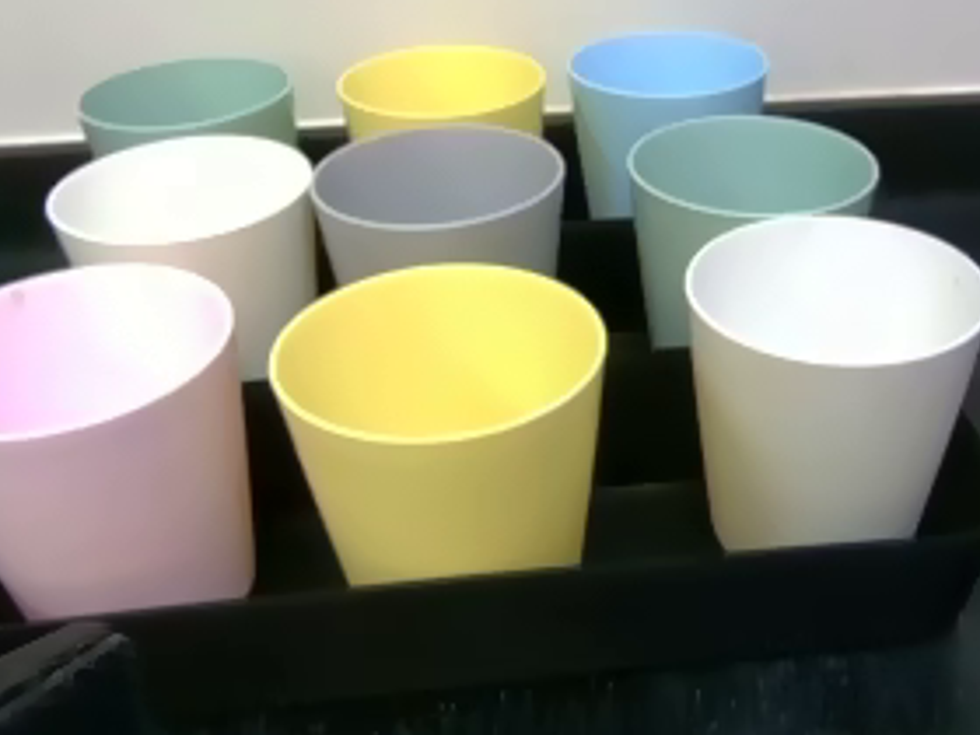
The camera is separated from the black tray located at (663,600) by 11 in.
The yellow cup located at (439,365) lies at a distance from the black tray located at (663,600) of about 3 in.
